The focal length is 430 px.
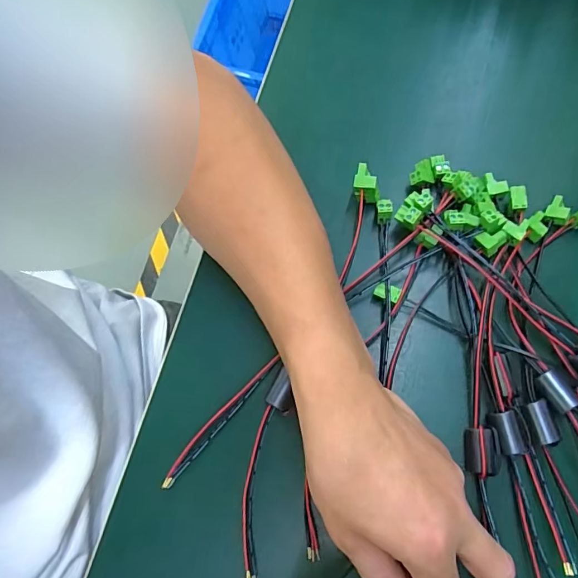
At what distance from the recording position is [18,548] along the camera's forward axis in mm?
295

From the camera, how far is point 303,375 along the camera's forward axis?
221 mm

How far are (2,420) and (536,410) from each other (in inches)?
12.20

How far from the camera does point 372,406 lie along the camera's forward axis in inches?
8.54

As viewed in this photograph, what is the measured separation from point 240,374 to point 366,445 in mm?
128

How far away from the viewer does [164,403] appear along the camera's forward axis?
0.307 meters

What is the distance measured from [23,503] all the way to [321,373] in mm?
223

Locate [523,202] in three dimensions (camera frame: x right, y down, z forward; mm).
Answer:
(170, -62, 298)

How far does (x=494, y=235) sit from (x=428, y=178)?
6.4 cm

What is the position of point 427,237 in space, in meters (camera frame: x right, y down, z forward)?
(0.099, -0.035, 0.296)

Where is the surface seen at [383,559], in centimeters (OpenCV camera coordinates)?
(5.2, 14.8, 21.4)

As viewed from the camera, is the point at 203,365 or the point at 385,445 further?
the point at 203,365

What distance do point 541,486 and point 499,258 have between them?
6.14 inches

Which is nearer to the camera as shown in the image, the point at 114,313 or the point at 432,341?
the point at 432,341

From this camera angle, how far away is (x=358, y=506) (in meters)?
0.198

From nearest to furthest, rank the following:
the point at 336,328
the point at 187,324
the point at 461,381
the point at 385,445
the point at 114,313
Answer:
the point at 385,445 < the point at 336,328 < the point at 461,381 < the point at 187,324 < the point at 114,313

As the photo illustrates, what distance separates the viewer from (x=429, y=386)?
282mm

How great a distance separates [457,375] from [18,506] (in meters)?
0.302

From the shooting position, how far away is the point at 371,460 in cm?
20.2

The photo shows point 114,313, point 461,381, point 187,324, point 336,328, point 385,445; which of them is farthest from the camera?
point 114,313

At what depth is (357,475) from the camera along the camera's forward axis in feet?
0.657

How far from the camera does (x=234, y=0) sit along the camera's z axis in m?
1.194
